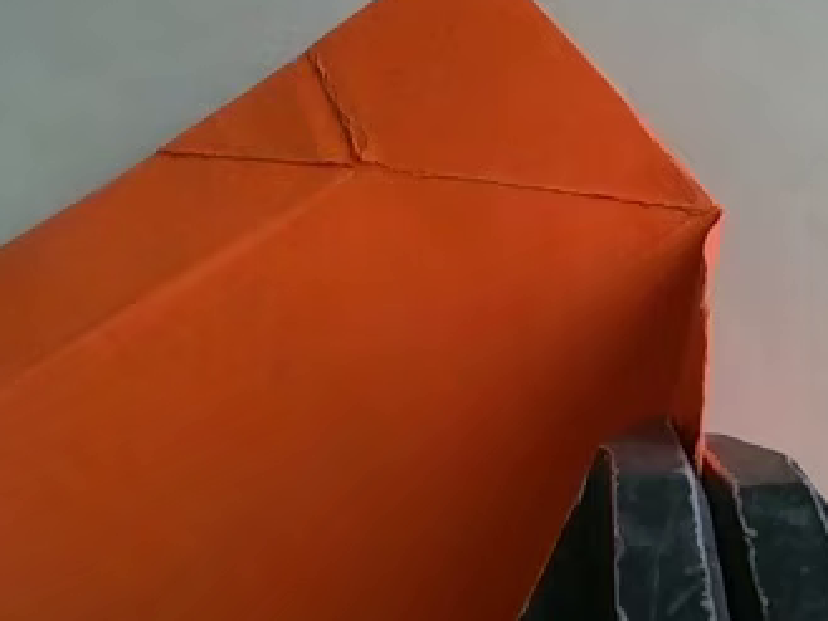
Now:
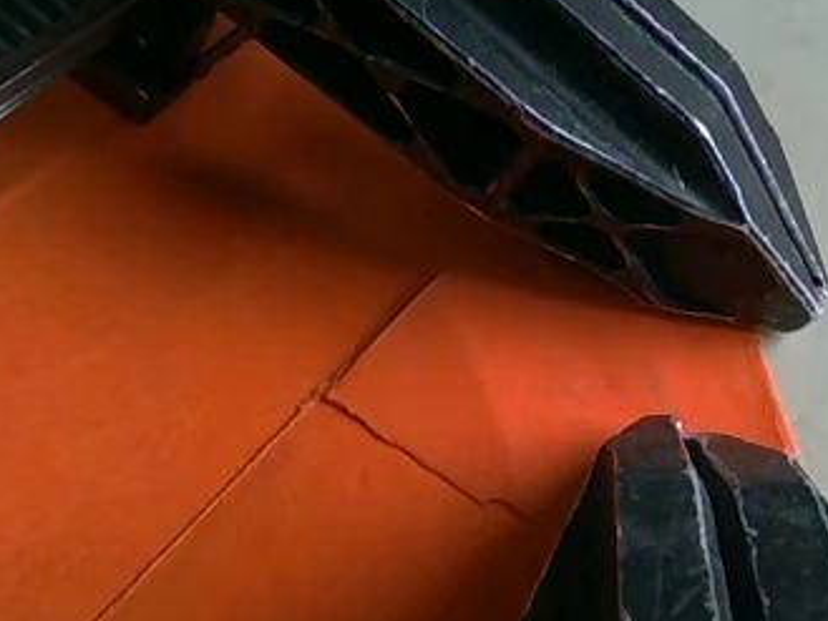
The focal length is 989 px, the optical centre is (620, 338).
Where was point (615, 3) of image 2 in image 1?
moved
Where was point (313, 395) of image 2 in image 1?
moved
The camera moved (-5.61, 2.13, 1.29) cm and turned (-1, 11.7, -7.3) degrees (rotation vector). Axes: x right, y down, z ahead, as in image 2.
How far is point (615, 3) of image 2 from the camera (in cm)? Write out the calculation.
Match in image 1: it moved, so can't triangulate
Depth ≈ 10.4 cm
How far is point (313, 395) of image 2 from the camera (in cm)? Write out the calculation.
Match in image 1: it moved, so can't triangulate
Depth ≈ 10.3 cm
